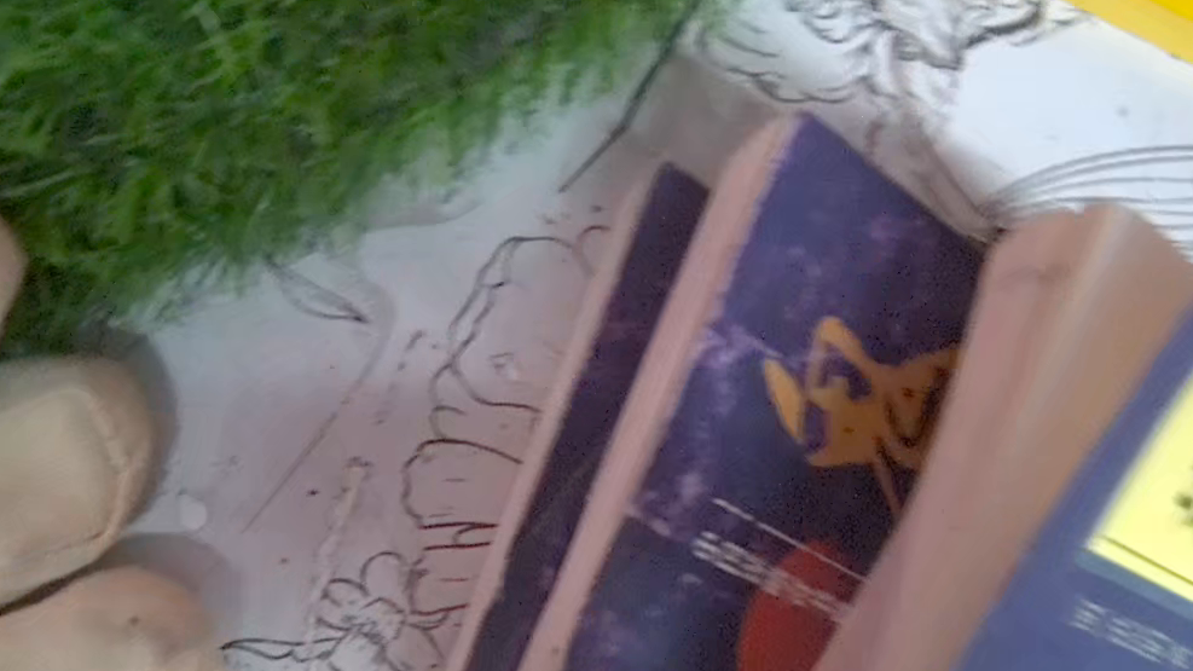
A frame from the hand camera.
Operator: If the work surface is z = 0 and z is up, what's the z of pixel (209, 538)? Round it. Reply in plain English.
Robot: It's 0 centimetres up.
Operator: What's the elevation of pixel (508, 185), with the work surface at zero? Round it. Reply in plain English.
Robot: It's 0 centimetres up.
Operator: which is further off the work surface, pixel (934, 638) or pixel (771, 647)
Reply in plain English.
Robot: It's pixel (934, 638).
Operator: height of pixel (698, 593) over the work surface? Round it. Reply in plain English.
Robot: Its height is 3 centimetres.
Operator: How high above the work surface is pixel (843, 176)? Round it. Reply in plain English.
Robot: Its height is 5 centimetres.
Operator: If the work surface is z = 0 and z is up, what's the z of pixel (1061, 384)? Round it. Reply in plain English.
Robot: It's 8 centimetres up.
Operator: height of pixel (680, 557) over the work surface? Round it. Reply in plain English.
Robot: It's 4 centimetres up.
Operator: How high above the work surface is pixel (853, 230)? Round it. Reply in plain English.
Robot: It's 4 centimetres up.
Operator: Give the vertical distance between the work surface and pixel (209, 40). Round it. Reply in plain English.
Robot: Its height is 3 centimetres.
